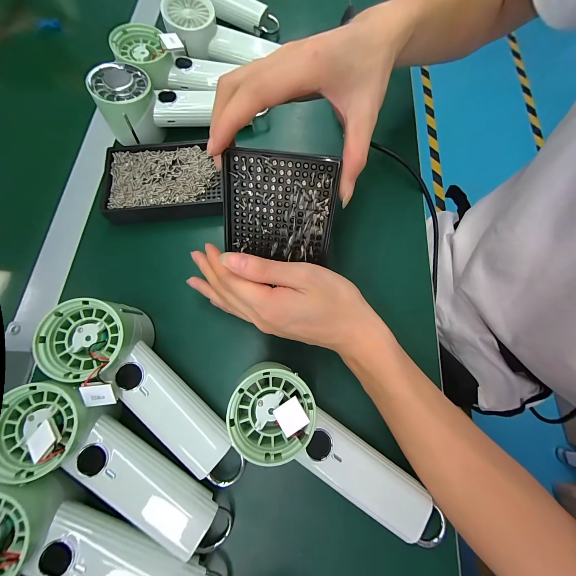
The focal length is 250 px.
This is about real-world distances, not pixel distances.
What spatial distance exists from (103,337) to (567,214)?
1.304ft

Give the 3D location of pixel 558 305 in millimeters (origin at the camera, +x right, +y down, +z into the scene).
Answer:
(239, 15, 217)

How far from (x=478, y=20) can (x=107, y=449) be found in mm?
510

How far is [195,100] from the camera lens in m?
0.30

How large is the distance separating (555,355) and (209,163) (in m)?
0.41

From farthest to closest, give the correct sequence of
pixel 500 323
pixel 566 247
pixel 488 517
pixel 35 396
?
pixel 500 323 → pixel 566 247 → pixel 35 396 → pixel 488 517

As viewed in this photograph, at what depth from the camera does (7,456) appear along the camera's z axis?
6.89 inches

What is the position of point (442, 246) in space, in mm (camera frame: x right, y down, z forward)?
(233, -63, 372)

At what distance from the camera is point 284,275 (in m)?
0.19

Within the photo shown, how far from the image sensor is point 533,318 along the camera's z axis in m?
0.24

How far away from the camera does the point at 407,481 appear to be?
0.20 meters

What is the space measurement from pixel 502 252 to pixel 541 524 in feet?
0.73

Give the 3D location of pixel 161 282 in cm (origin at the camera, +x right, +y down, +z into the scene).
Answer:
(-13.4, -0.6, 26.2)

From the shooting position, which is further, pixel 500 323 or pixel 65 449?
pixel 500 323

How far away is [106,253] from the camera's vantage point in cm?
27.3

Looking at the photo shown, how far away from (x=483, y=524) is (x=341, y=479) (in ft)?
0.32

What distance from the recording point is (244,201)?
0.21 m

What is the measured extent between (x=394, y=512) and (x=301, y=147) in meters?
0.31

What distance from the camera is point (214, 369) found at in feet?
0.80

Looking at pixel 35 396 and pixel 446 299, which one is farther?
pixel 446 299

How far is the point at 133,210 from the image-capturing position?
0.885 ft

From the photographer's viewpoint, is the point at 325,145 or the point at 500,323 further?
the point at 500,323

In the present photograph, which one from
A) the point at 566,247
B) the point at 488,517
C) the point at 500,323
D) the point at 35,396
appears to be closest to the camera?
the point at 488,517
